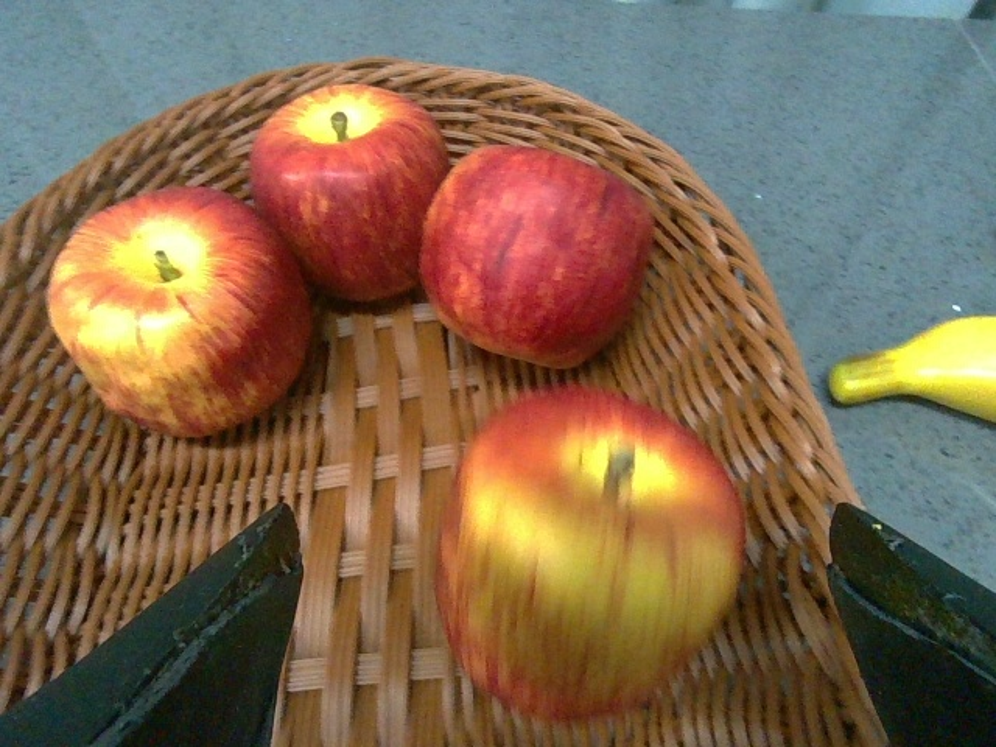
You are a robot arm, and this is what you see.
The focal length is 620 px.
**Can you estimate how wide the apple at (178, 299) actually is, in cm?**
6.5

